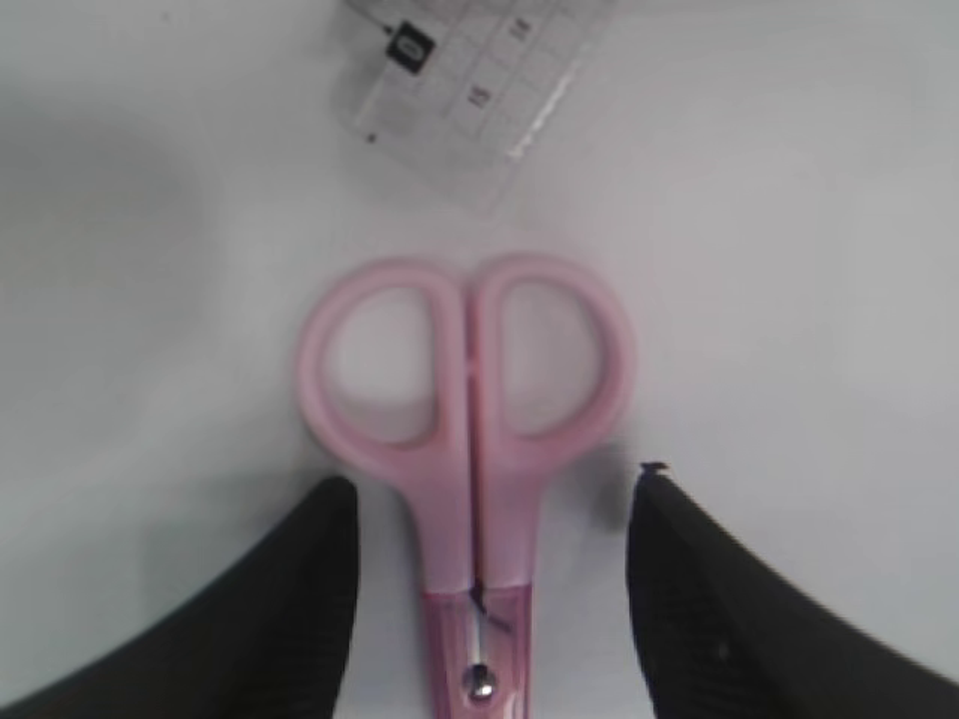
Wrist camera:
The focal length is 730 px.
In its own frame, the gripper should go toward the pink scissors by four millimetres to the left and eight millimetres up.
